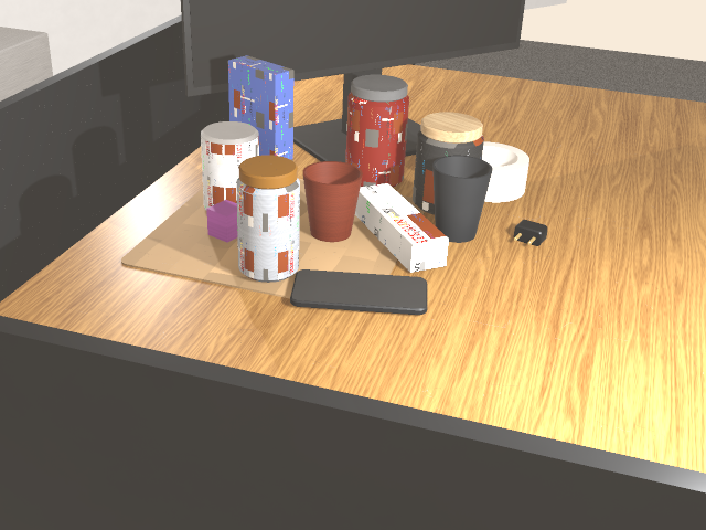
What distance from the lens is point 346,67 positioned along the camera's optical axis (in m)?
1.353

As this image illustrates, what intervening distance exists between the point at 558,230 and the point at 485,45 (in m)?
0.437

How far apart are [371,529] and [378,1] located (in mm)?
876

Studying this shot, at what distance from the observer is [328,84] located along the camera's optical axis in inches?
66.39

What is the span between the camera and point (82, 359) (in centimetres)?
70.0

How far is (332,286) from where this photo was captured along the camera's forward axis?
1012 millimetres

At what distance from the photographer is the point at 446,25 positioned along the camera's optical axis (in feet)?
4.654

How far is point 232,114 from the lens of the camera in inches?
48.19

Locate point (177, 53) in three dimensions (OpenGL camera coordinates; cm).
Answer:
(-32.5, 39.0, -164.9)

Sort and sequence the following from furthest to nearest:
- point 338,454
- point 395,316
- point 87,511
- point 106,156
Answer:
1. point 106,156
2. point 395,316
3. point 87,511
4. point 338,454

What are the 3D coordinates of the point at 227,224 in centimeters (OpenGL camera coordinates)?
(-15.4, 5.0, -110.1)

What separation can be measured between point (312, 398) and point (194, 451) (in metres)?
0.121

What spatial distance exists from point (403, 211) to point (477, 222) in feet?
0.319

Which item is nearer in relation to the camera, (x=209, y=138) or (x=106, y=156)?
(x=209, y=138)

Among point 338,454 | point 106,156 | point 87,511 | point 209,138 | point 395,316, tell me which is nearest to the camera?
point 338,454

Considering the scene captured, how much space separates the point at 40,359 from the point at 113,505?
0.149 m

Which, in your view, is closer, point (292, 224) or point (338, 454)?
point (338, 454)

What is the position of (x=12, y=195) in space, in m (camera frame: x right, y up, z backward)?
(-0.478, 0.097, -1.257)

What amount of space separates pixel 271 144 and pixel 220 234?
15.7 cm

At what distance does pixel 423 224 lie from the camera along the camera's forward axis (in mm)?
1090

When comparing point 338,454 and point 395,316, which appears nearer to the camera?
point 338,454

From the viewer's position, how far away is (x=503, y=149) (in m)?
1.305

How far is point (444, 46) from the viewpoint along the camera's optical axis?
4.706ft
